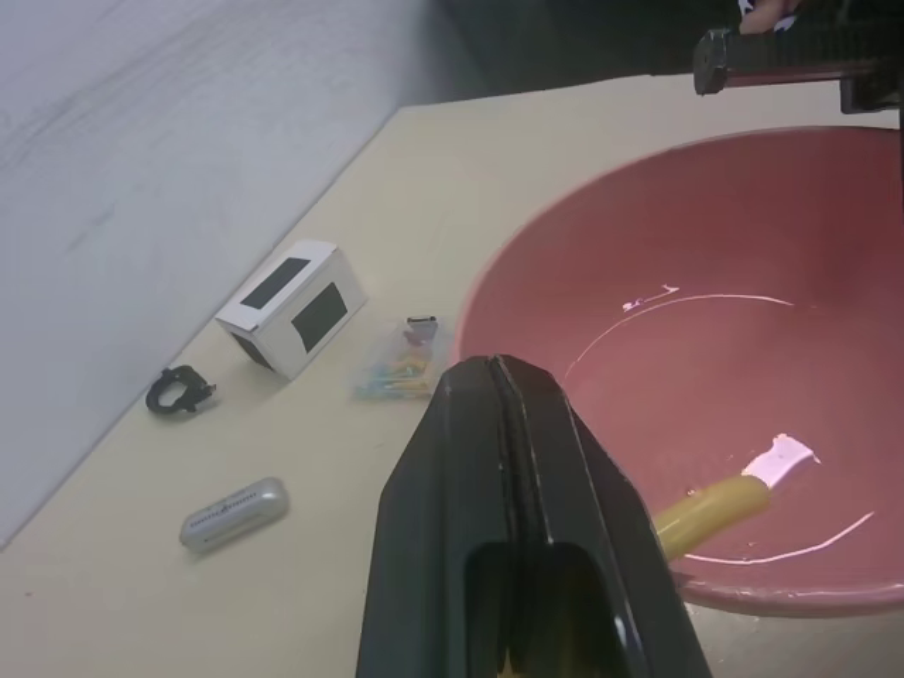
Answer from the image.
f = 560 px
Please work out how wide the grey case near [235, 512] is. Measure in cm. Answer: 2.8
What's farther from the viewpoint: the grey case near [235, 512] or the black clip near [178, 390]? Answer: black clip
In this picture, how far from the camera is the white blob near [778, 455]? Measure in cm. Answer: 15.6
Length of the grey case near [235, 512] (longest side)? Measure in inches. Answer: 3.2
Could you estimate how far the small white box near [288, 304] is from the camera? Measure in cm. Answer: 47.1
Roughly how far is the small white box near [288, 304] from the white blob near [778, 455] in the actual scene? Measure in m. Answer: 0.395
